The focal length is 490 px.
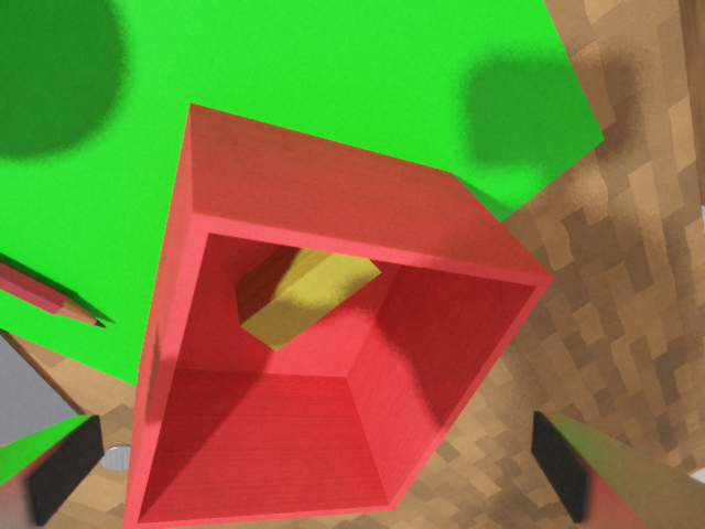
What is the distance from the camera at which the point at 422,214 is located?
0.531ft

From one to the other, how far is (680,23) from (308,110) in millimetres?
162

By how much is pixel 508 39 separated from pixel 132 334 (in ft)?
0.664

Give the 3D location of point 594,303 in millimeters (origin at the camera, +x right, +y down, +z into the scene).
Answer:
(150, 24, 304)

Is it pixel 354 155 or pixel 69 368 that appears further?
pixel 69 368

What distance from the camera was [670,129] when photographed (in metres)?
0.239

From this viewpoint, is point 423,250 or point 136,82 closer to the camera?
point 423,250

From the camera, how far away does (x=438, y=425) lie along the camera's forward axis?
0.634 ft

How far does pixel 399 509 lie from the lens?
39.5cm

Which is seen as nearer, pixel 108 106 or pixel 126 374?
pixel 108 106

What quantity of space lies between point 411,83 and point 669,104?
132 millimetres

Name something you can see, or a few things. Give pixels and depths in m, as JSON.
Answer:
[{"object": "block", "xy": [296, 291], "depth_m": 0.194}, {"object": "bin", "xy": [343, 373], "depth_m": 0.273}, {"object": "coin", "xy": [117, 457], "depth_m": 0.267}]

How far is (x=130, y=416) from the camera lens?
0.832 ft

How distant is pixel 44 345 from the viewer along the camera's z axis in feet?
0.701

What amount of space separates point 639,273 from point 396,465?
19.5cm

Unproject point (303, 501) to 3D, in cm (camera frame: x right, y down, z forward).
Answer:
(-2.0, 9.9, 20.4)

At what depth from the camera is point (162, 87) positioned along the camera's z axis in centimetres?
16.6

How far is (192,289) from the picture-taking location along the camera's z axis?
0.123 meters
